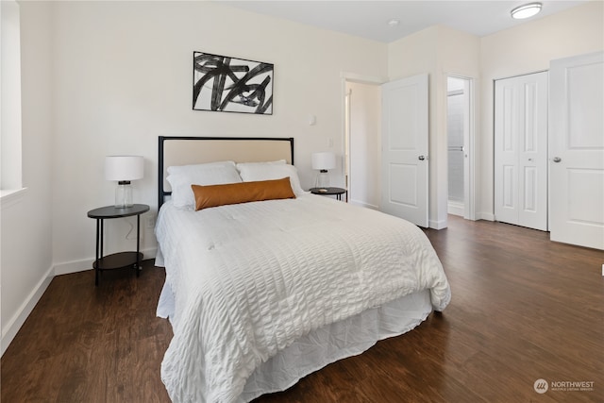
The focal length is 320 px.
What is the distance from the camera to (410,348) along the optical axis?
5.65ft

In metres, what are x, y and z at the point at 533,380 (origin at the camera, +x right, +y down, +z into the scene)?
(1.07, 0.83, 1.46)

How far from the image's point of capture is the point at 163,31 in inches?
124

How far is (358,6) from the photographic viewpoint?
11.6 feet

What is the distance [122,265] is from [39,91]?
1520mm

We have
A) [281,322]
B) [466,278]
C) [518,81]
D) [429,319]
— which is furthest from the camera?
[518,81]

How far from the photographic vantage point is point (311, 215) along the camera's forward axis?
2.21m

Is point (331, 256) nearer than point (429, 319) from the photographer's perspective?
Yes

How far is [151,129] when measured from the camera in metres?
3.14

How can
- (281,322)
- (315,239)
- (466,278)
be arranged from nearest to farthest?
(281,322) → (315,239) → (466,278)

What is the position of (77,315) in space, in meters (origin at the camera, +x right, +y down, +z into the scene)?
(-1.50, 0.76, 2.12)

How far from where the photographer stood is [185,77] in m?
3.27

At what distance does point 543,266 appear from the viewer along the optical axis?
2881 millimetres

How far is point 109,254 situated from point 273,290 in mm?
2398

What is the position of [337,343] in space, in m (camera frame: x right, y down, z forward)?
(0.18, 0.74, 1.65)

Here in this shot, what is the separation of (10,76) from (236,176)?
1.72 metres

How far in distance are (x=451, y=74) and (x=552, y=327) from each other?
11.5ft

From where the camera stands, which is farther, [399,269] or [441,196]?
[441,196]

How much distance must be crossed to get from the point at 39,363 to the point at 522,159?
5291mm

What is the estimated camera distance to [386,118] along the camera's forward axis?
4777 mm

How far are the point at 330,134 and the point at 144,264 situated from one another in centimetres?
274

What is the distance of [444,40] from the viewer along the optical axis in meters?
4.16

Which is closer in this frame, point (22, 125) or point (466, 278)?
point (22, 125)
